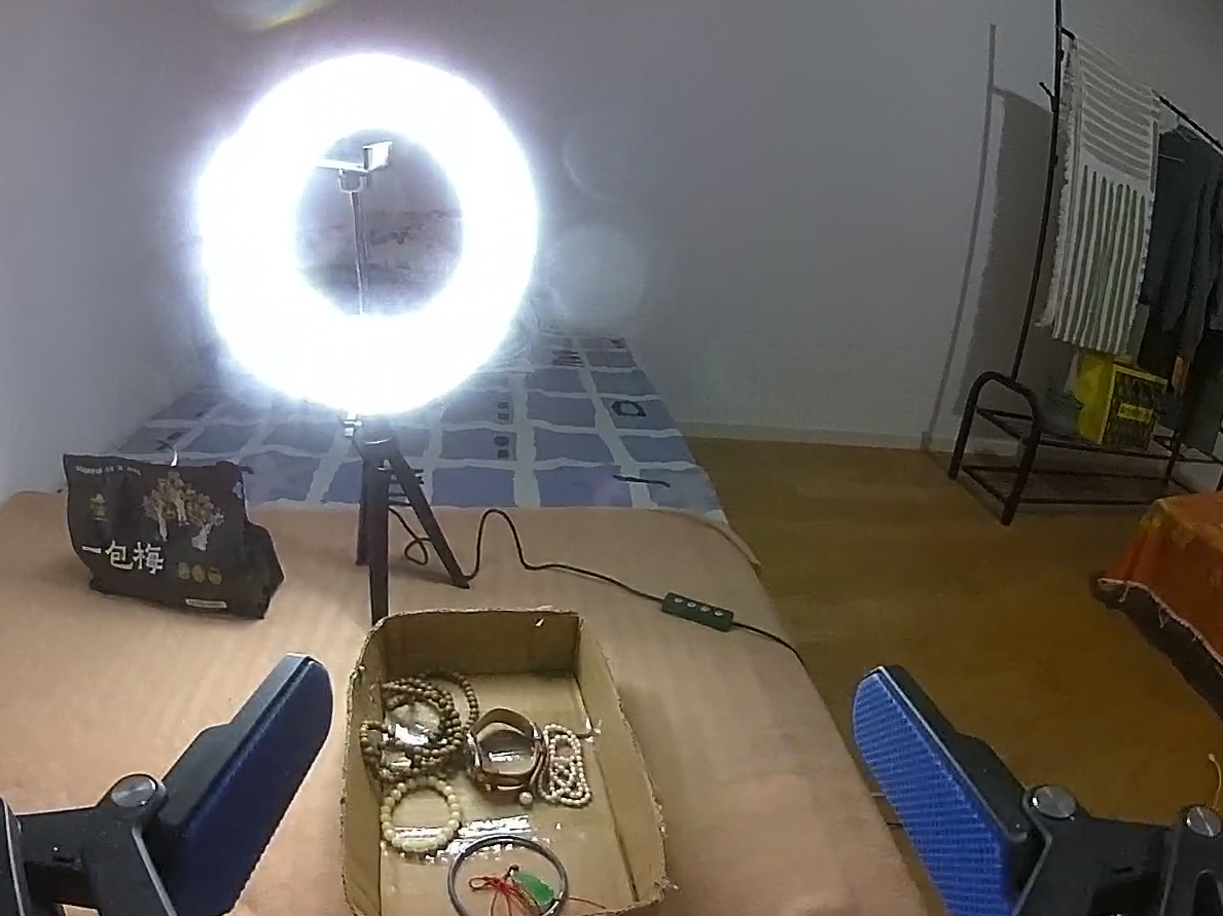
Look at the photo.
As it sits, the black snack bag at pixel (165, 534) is 13 centimetres tall.
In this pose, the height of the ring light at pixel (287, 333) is 45 centimetres.
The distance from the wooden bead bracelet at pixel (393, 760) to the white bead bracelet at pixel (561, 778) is 12 centimetres.
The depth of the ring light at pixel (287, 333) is 46 centimetres.
